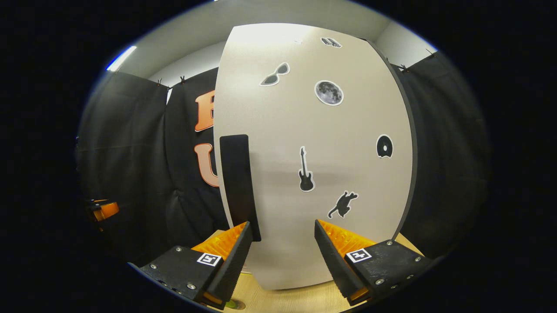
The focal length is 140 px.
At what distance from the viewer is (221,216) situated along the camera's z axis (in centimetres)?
83.9

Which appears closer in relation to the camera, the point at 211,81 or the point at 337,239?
the point at 337,239

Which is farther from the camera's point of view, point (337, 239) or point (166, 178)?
point (166, 178)

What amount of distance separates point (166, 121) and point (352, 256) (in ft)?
3.950

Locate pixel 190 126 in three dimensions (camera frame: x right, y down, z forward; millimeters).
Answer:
(-602, -256, 781)

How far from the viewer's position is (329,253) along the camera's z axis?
8.5 cm

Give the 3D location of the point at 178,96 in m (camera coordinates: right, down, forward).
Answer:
(-0.824, -0.584, 0.807)

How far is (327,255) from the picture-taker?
88 mm

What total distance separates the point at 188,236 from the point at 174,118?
0.974 meters

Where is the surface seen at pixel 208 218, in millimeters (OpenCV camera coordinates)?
(-514, 480, 832)

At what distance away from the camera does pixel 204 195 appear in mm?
819

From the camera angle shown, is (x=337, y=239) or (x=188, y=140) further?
(x=188, y=140)

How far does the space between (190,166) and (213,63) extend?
3.127ft

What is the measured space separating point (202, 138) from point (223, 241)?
83.4cm

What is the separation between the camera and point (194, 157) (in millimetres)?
806

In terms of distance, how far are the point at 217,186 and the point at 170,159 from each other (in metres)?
0.419

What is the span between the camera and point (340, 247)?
0.278 feet

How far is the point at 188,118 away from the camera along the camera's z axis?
2.566 ft

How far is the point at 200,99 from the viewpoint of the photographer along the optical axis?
0.763 m

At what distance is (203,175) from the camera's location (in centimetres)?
78.3

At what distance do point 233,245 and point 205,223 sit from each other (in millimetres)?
988
